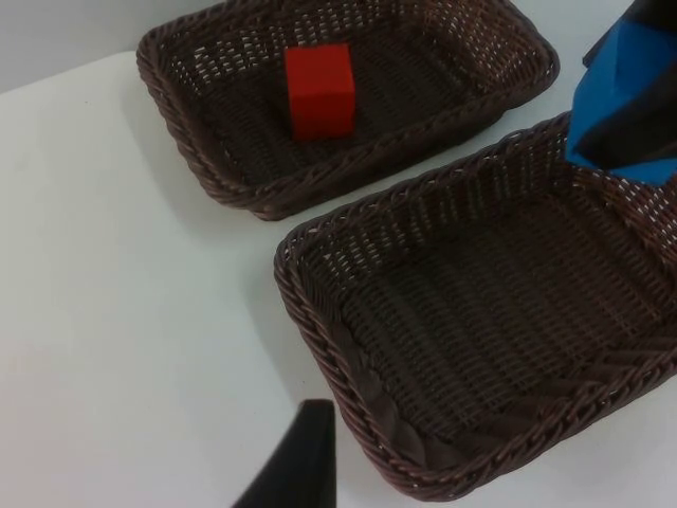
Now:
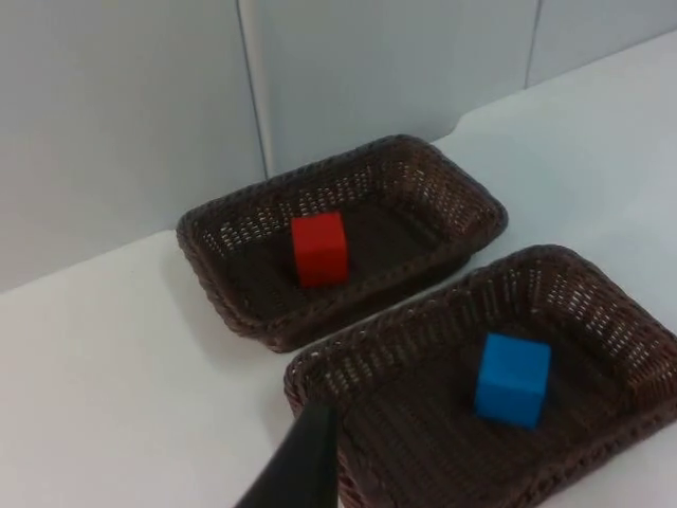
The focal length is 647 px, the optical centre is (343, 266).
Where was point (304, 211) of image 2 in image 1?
[300, 38]
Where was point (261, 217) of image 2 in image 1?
[246, 43]
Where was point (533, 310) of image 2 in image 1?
[576, 184]
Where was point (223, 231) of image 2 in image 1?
[198, 58]
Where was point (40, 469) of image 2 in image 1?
out of view
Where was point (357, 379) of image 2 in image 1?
[361, 260]
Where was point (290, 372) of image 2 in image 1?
[282, 251]
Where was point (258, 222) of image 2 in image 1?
[242, 50]
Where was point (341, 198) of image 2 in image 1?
[347, 24]
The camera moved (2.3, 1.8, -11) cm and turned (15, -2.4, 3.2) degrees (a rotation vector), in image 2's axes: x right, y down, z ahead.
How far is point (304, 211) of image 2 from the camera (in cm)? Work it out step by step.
Same point in image 1: (300, 38)
Lens distortion: small
Without the rotation = (300, 38) rotated by (-15, 2.4, -3.2) degrees = (322, 218)
Parallax in x = 322 - 304 = 18 px
Pixels from centre = 322 - 343 = -21 px
Depth = (focal length × move right - pixels from centre × move ahead) / parallax = (647 × 2.3 - (-21) × (-11)) / 18 = (1488.1 - 231) / 18 = 1257.1 / 18 = 69.8 cm
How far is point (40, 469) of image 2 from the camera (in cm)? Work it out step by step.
Same point in image 1: out of view, so can't triangulate
Depth ≈ 53.8 cm
